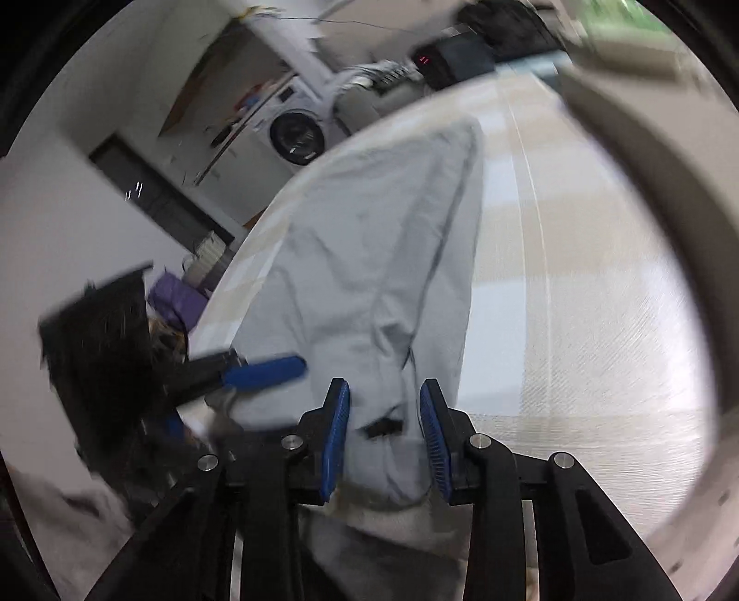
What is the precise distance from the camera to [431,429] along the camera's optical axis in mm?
97

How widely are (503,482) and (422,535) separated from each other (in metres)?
0.08

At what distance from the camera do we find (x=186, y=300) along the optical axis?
1.56 metres

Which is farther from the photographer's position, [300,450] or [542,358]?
[542,358]

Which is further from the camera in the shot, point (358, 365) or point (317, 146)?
point (317, 146)

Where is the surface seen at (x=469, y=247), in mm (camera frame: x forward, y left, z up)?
(180, -59, 48)

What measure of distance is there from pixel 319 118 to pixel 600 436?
2.28 m

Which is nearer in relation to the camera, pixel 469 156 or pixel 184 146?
pixel 469 156

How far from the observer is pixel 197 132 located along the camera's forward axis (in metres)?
2.06

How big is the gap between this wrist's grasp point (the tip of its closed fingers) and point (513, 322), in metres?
0.08

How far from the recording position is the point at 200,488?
0.06 metres

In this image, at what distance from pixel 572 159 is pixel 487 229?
0.11m

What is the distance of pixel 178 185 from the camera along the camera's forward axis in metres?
2.27

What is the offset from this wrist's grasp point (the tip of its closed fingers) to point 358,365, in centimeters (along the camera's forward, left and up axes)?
(4.0, 1.5, 0.8)

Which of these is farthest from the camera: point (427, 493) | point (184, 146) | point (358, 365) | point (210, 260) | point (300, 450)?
point (184, 146)

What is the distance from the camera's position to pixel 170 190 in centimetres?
221.4

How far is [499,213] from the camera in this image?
18.4 centimetres

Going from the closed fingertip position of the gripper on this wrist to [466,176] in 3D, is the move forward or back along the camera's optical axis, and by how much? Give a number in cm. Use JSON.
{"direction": "forward", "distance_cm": 9.0}

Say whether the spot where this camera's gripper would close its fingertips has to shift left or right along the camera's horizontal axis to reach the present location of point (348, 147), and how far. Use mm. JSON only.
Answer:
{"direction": "left", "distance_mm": 73}

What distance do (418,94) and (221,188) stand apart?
2196 millimetres

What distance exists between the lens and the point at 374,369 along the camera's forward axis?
16.1 cm

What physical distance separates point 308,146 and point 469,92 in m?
1.95

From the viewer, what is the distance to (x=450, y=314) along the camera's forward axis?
0.16 m

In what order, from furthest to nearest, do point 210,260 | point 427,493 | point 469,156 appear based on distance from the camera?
point 210,260 > point 469,156 > point 427,493

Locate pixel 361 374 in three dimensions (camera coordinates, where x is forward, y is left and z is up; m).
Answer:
(0.163, 0.011, -0.032)

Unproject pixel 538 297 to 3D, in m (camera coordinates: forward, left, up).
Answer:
(0.136, -0.085, 0.011)
